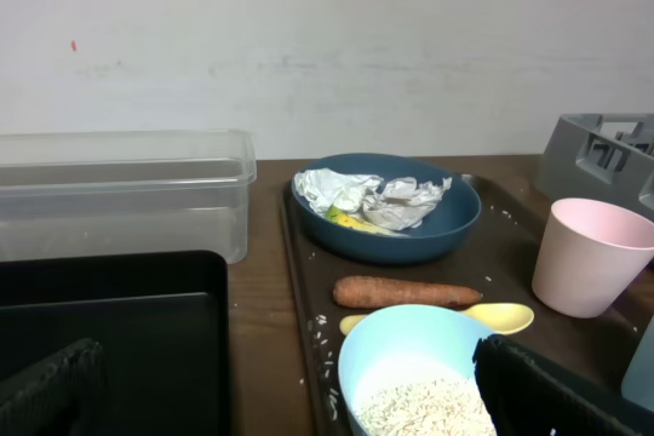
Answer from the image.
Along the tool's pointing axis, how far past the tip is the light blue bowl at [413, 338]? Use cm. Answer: The light blue bowl at [413, 338]: 14.0 cm.
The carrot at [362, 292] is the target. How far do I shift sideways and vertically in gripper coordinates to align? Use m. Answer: Move the gripper 0.062 m right and 0.127 m down.
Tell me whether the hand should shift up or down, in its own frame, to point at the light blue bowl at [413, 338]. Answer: Move down.
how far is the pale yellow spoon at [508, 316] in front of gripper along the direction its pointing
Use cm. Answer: Close to 18.4 cm.
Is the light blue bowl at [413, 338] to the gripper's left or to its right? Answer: Right.
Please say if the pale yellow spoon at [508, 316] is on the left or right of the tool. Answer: I'd say right.
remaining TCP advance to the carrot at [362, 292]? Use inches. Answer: 7.7 in in the pointing direction.
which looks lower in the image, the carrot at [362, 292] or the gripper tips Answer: In the image, the gripper tips appear lower than the carrot at [362, 292].
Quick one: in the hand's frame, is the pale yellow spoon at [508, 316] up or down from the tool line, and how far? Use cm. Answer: It's 14.3 cm down.
